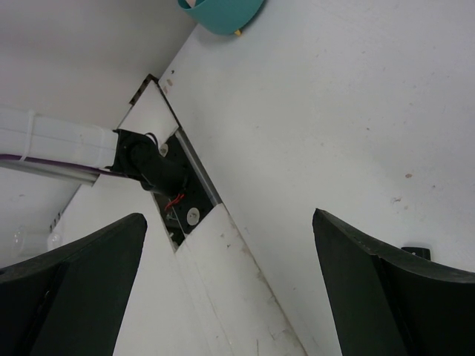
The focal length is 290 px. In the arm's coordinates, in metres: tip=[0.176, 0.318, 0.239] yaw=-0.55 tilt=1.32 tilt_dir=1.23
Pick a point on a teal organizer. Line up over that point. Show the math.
Teal organizer: at (223, 16)
Spot straight below the gripper: (366, 256)
Offset right in the image ≈ -0.134 m
Offset up in the image ≈ 0.380 m
Image right, in the arm's axes = (cos(yaw), sin(yaw)) = (cos(-0.55), sin(-0.55)) = (0.853, -0.523)
Image up, in the arm's axes = (-sin(yaw), cos(yaw)) = (0.523, 0.853)
Move = offset right · image right + offset up · image up = -0.134 · (0.853, -0.523) + 0.380 · (0.523, 0.853) = (0.084, 0.394) m
New position = tip + move = (0.176, 0.318) + (0.084, 0.394) = (0.260, 0.712) m
Length of the move = √(0.084² + 0.394²) = 0.403 m
Already lined up (within 0.02 m)? 0.403 ≥ 0.02, so no
